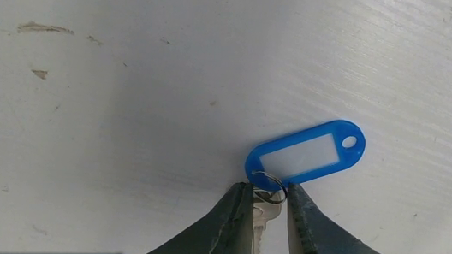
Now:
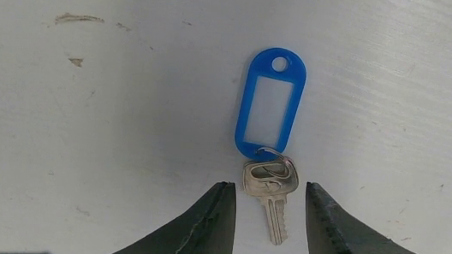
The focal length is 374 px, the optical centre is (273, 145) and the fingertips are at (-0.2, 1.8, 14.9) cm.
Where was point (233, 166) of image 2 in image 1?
[208, 190]
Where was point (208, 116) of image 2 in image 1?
[185, 138]
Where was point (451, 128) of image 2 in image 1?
[427, 160]
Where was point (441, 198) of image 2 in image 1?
[413, 227]
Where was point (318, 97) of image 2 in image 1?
[298, 123]
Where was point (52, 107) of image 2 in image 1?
[10, 120]
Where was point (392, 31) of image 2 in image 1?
[377, 63]
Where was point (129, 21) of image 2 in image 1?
[102, 35]
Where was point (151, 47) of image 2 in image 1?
[125, 64]
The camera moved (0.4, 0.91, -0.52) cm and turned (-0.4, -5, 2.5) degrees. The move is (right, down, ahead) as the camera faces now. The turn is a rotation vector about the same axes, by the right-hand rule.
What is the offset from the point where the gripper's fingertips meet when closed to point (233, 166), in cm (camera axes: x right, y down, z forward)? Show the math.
Match in image 1: (208, 190)
Lens distortion: small
Without the rotation = (208, 190) rotated by (0.4, 5, -2.5) degrees = (243, 189)
Disparity in y = 189 − 166 = 23 px
Pixels from centre = 189 − 145 = 44 px
Depth = (focal length × move down − pixels from centre × move ahead) ÷ disparity = (374 × 0.91 − 44 × (-0.52)) ÷ 23 = (340.34 − (-22.88)) ÷ 23 = 363.22 ÷ 23 = 15.8 cm
Right of the camera = (x − centre x) × depth ÷ focal length = (233 − 273) × 15.8 ÷ 374 = -1.7 cm
Down from the camera = (y − centre y) × depth ÷ focal length = (166 − 145) × 15.8 ÷ 374 = 0.9 cm
From the fingertips = (right, down, depth) − fingertips = (-1.7, 0.9, 15.8) − (-0.2, 1.8, 14.9) = (-1.5, -0.9, 0.9) cm
Would closing now pinch that exact spot? maybe
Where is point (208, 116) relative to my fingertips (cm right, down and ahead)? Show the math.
Match in image 1: (185, 138)
Lens distortion: small
Without the rotation = (185, 138) rotated by (0.4, 5, -2.5) degrees = (219, 139)
Disparity in y = 139 − 116 = 23 px
Pixels from centre = 139 − 145 = -6 px
Depth = (focal length × move down − pixels from centre × move ahead) ÷ disparity = (374 × 0.91 − (-6) × (-0.52)) ÷ 23 = (340.34 − 3.12) ÷ 23 = 337.22 ÷ 23 = 14.7 cm
Right of the camera = (x − centre x) × depth ÷ focal length = (208 − 273) × 14.7 ÷ 374 = -2.6 cm
Down from the camera = (y − centre y) × depth ÷ focal length = (116 − 145) × 14.7 ÷ 374 = -1.1 cm
From the fingertips = (right, down, depth) − fingertips = (-2.6, -1.1, 14.7) − (-0.2, 1.8, 14.9) = (-2.4, -2.9, -0.2) cm
Would closing now pinch that exact spot? no
